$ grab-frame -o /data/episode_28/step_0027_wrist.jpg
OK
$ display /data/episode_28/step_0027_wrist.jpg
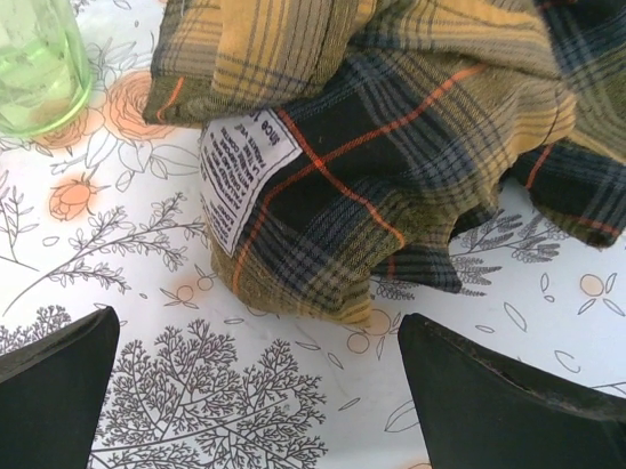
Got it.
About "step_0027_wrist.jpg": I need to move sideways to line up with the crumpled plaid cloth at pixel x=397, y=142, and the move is 4.0 centimetres right.
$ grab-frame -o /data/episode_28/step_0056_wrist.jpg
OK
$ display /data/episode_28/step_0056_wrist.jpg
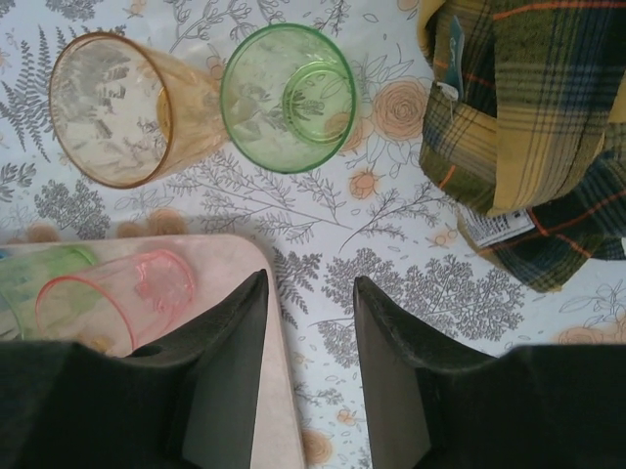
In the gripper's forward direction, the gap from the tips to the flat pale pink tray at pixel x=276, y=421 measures 1.4 centimetres.
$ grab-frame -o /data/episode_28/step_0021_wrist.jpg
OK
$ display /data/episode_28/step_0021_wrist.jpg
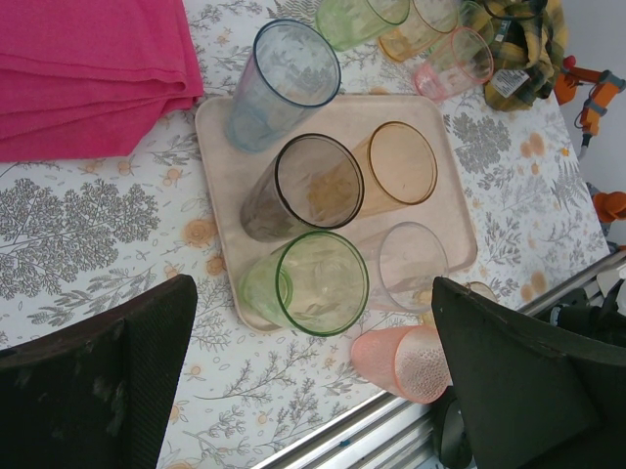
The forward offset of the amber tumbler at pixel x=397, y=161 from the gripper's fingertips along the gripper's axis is 20.8 centimetres.
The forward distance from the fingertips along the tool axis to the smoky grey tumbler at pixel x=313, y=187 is 21.1 centimetres.
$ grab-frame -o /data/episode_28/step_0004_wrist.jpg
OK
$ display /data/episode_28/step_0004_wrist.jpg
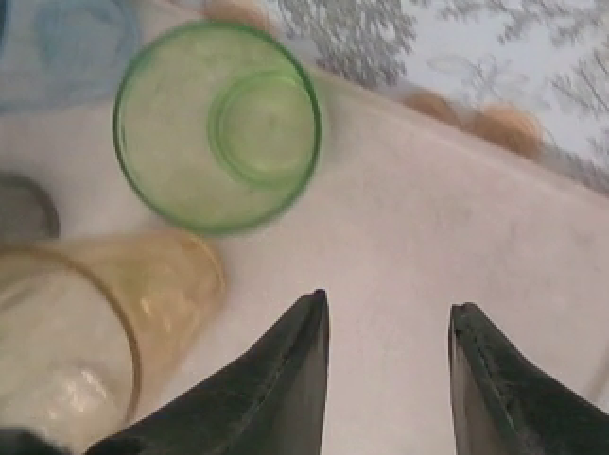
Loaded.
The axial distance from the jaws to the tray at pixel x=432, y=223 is 16.1 centimetres.
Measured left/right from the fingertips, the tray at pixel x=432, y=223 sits 1.9 centimetres right.
